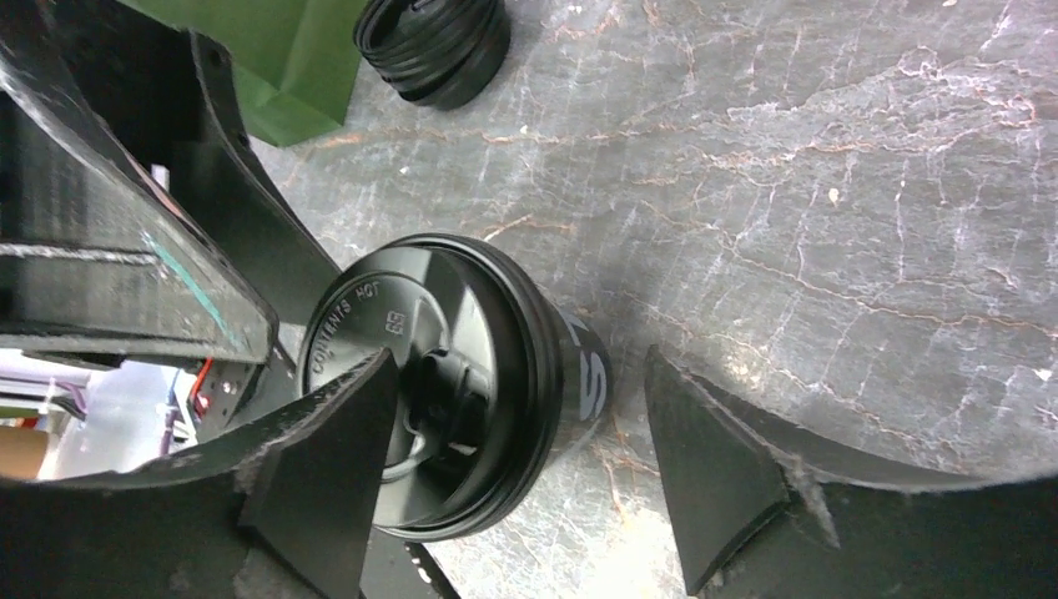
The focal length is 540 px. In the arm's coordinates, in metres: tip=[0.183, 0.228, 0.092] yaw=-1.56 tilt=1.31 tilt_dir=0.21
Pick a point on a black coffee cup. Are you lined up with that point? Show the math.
Black coffee cup: at (500, 358)
Spot straight below the gripper: (520, 361)
Gap right in the image ≈ 0.005 m, ignoring height (the point only appears left of the landing spot because of the viewpoint)
Gap up in the image ≈ -0.003 m
Image right, in the arm's axes = (cos(yaw), sin(yaw)) = (cos(-1.56), sin(-1.56)) = (0.011, -1.000)
Image up, in the arm's axes = (-sin(yaw), cos(yaw)) = (1.000, 0.011)
Move = gap right * image right + gap up * image up = 0.005 * (0.011, -1.000) + (-0.003) * (1.000, 0.011) = (-0.003, -0.005) m
Target = tip + move = (0.183, 0.228) + (-0.003, -0.005) = (0.180, 0.223) m
Distance to move = sqrt((-0.003)^2 + (-0.005)^2) = 0.006 m
Lined up (within 0.02 m)? 0.006 < 0.02, so yes
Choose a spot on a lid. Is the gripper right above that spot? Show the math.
Lid: at (413, 305)
Spot straight below the gripper: (520, 361)
Gap right in the image ≈ -0.021 m
Gap up in the image ≈ 0.014 m
Image right, in the arm's axes = (cos(yaw), sin(yaw)) = (cos(-1.56), sin(-1.56)) = (0.011, -1.000)
Image up, in the arm's axes = (-sin(yaw), cos(yaw)) = (1.000, 0.011)
Move = gap right * image right + gap up * image up = -0.021 * (0.011, -1.000) + 0.014 * (1.000, 0.011) = (0.014, 0.021) m
Target = tip + move = (0.183, 0.228) + (0.014, 0.021) = (0.197, 0.249) m
Distance to move = sqrt(0.014^2 + 0.021^2) = 0.025 m
Lined up (within 0.02 m)? 0.025 >= 0.02, so no
